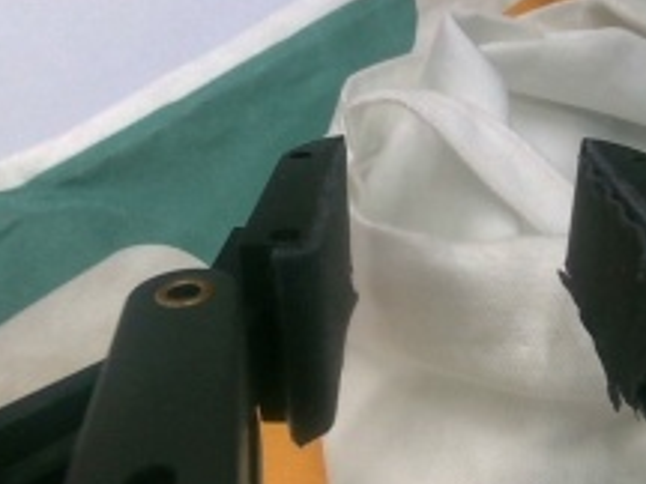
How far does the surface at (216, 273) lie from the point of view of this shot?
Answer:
8.6 centimetres
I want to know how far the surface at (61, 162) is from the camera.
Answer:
19.4 centimetres
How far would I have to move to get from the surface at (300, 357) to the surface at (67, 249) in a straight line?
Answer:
12.1 centimetres
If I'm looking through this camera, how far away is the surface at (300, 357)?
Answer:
8.8 centimetres
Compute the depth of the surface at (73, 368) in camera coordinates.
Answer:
18.0 centimetres
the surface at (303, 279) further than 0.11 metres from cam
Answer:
no
